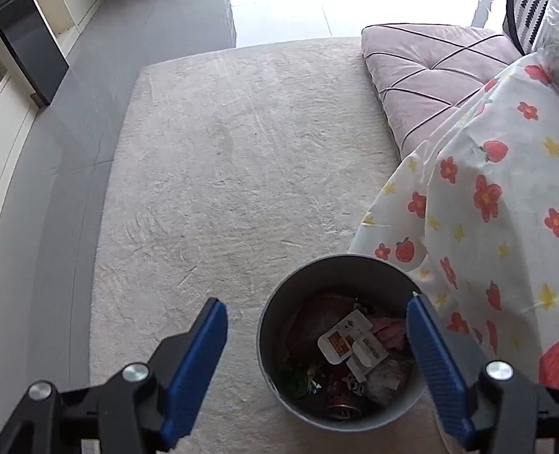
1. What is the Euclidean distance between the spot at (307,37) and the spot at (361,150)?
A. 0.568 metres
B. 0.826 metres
A. 0.568 metres
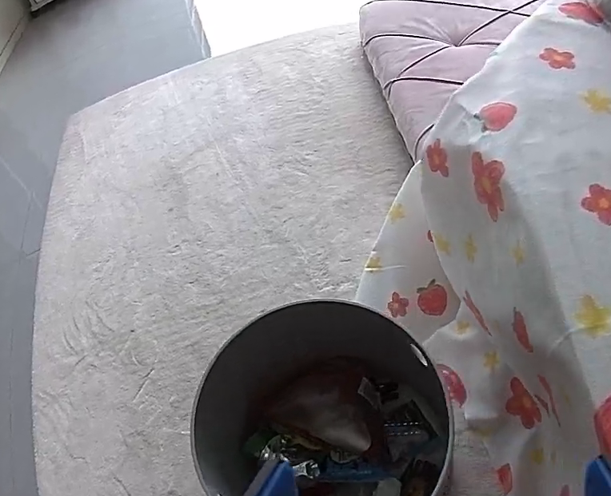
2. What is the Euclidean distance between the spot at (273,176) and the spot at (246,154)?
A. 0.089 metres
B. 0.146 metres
A. 0.089 metres
